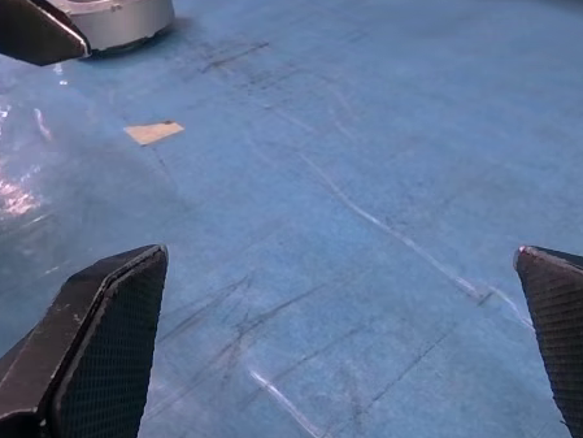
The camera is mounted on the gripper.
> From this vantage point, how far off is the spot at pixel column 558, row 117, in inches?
9.4 inches
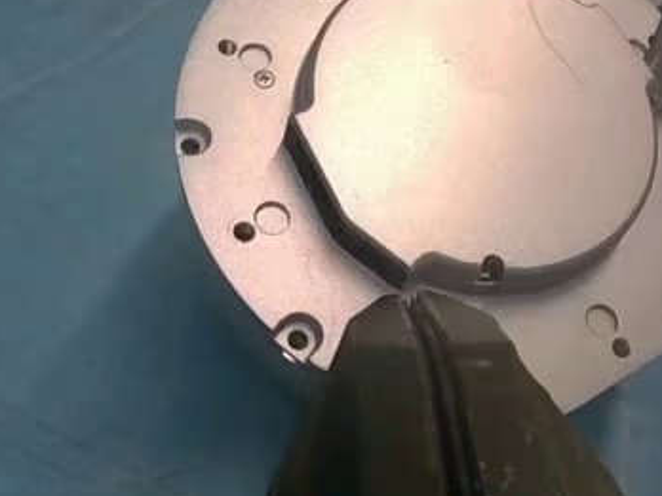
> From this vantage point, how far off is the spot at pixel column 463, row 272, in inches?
4.1 inches
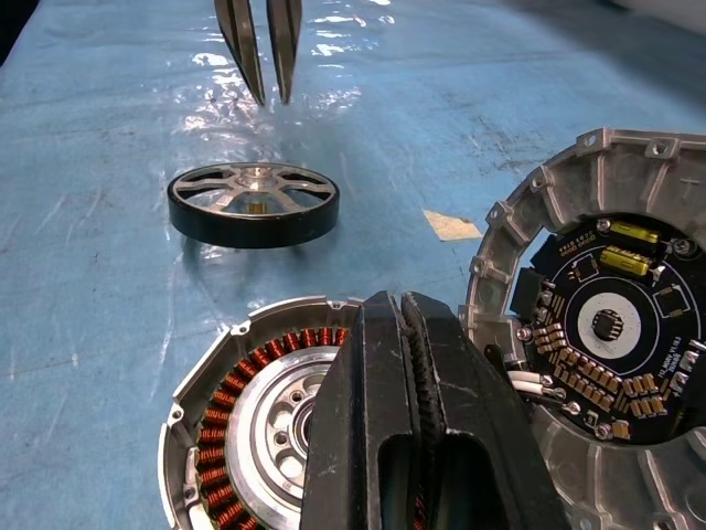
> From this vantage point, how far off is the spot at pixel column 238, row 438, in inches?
5.0 inches
